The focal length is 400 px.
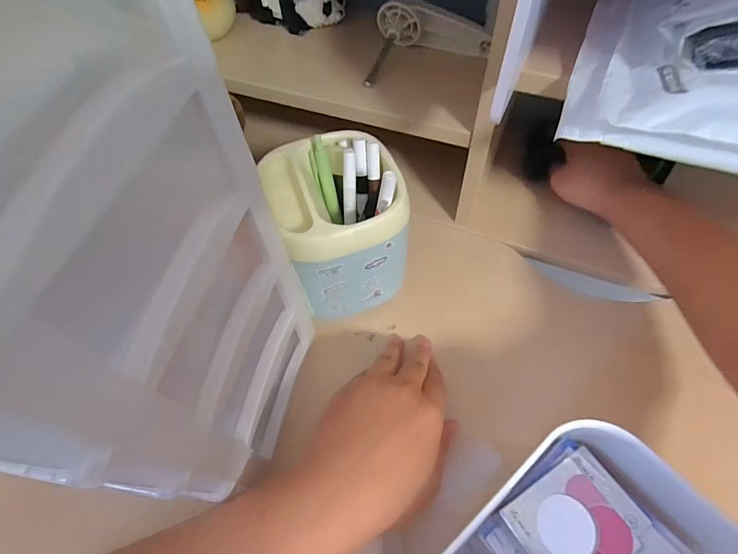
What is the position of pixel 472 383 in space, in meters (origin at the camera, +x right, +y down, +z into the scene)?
(0.084, 0.087, 0.323)

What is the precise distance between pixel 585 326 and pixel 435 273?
138 mm

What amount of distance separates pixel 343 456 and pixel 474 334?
0.173 m

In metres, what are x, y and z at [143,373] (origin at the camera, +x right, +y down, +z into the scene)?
(-0.079, 0.034, 0.138)

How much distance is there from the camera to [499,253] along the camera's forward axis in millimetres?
387

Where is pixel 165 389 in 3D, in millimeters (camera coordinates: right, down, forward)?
(-77, 43, 150)

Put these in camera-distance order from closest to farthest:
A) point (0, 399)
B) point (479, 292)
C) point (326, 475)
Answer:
point (0, 399) < point (326, 475) < point (479, 292)

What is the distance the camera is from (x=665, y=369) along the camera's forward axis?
0.319 m

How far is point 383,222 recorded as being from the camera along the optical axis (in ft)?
0.869

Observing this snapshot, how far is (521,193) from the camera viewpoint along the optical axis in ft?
1.396

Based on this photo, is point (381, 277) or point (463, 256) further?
point (463, 256)

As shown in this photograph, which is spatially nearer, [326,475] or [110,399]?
[110,399]

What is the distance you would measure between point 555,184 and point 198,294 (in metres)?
0.357

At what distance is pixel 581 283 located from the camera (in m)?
0.365

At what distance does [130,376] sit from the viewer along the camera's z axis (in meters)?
0.135

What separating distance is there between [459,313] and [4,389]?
312 millimetres

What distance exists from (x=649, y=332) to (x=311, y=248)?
0.293 m

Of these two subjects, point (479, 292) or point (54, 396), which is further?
point (479, 292)

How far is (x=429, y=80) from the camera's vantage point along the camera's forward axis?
354mm

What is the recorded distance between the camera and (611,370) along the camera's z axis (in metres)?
0.329

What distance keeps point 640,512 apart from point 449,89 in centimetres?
32.9

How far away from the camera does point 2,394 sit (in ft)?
0.309

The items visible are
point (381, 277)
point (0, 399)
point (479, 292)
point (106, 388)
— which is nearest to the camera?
point (0, 399)
